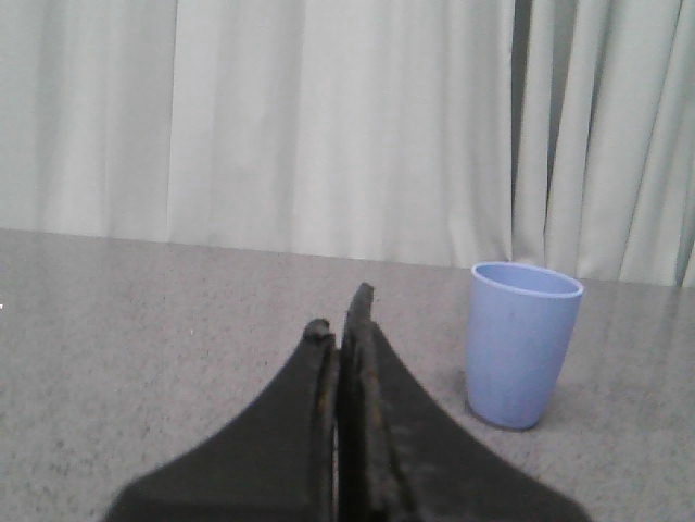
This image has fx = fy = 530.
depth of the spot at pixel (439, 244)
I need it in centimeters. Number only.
81.8
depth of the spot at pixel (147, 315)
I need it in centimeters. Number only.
52.9
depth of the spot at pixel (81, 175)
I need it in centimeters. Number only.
76.1
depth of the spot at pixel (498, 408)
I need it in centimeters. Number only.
38.8
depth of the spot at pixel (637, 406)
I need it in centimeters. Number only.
44.2
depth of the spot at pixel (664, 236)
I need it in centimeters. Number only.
84.2
